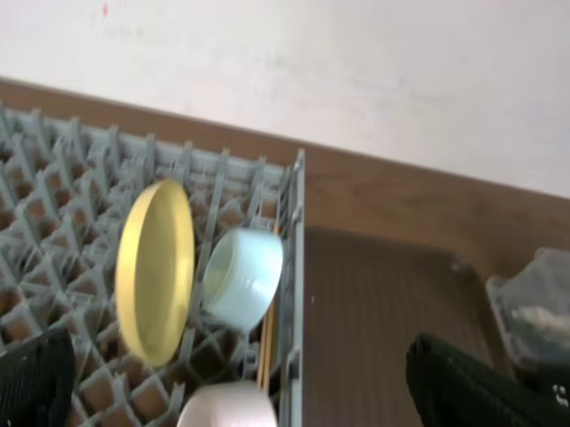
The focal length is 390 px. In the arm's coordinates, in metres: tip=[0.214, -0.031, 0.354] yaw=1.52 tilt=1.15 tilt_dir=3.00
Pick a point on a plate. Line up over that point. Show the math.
Plate: pixel (157, 248)
Spot straight below the gripper: below the image
Error right in the image ≈ -0.040 m
Error up in the image ≈ 0.197 m
Image right, in the arm's axes = (cos(yaw), sin(yaw)) = (cos(1.52), sin(1.52)) = (0.051, 0.999)
Image up, in the arm's axes = (-sin(yaw), cos(yaw)) = (-0.999, 0.051)
Move = error right · image right + error up · image up = -0.040 · (0.051, 0.999) + 0.197 · (-0.999, 0.051) = (-0.199, -0.030) m
Goal = tip + move = (0.214, -0.031) + (-0.199, -0.030) = (0.015, -0.061) m
Length of the move = √((-0.199)² + (-0.030)²) = 0.201 m
Lined up to begin with (within 0.02 m)? 0.201 ≥ 0.02, so no
